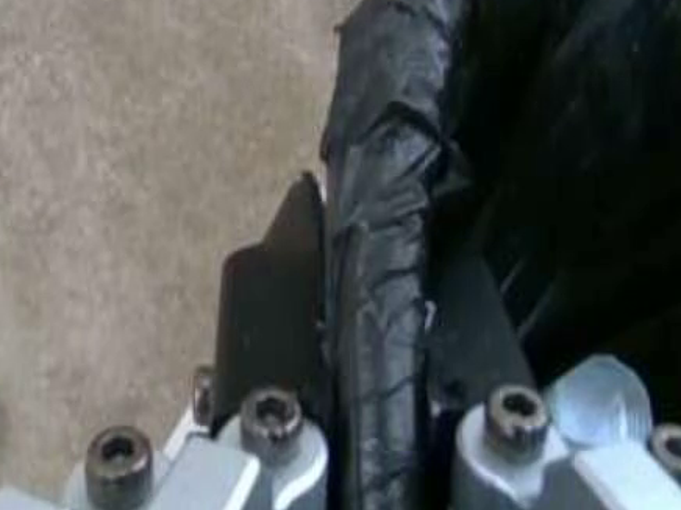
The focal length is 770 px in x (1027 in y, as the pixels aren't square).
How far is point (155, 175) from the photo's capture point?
530 millimetres

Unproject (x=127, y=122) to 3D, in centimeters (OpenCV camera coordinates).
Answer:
(-15.4, -7.2, 54.2)

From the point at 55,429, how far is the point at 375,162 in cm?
37.4

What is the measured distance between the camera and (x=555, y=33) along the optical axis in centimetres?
17.6

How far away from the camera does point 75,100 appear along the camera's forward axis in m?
0.54

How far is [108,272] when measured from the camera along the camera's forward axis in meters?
0.49

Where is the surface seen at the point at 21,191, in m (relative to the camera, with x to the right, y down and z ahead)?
(-0.215, -0.032, 0.498)

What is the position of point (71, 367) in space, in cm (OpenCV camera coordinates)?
(-16.5, 5.2, 45.9)

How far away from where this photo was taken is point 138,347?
1.561 feet

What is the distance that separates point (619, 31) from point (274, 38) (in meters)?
0.45

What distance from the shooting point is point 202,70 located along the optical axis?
0.58 meters

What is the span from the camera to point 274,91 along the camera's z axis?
1.927 feet

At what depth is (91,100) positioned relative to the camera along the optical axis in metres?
0.54

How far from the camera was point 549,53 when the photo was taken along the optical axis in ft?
0.58
